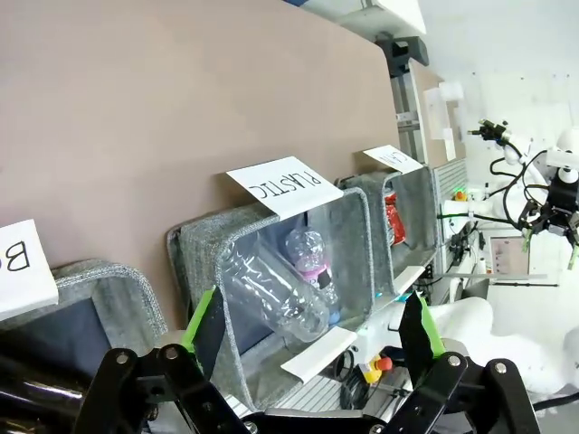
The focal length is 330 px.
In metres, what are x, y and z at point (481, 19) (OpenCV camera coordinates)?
(1.745, -1.837, 2.206)

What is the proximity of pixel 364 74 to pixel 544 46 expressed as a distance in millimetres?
2630

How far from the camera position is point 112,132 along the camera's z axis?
0.30 metres

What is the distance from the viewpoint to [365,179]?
0.57 metres

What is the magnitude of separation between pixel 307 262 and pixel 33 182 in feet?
1.25

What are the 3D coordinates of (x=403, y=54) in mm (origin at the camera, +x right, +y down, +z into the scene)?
(1017, -1496, 2560)

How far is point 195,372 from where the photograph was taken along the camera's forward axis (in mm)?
88

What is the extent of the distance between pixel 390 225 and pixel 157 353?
639mm

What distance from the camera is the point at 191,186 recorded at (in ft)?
1.24

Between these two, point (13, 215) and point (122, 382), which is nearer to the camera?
point (122, 382)

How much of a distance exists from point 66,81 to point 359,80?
0.61 meters

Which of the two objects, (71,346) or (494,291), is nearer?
(71,346)

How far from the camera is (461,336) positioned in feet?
1.99

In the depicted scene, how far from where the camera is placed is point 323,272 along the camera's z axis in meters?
0.50

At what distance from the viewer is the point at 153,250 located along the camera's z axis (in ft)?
1.11

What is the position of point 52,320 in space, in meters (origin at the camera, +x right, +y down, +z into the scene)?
(-0.225, 0.094, 0.245)

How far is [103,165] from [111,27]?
161 mm

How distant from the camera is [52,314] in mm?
246

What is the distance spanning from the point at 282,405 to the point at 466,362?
2.349 ft

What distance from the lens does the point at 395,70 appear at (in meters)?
2.66

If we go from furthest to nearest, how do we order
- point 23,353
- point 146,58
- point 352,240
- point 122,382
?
point 352,240
point 146,58
point 23,353
point 122,382

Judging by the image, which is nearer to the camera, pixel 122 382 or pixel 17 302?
pixel 122 382

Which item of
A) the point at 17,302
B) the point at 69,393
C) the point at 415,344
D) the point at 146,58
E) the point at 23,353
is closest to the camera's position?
the point at 415,344
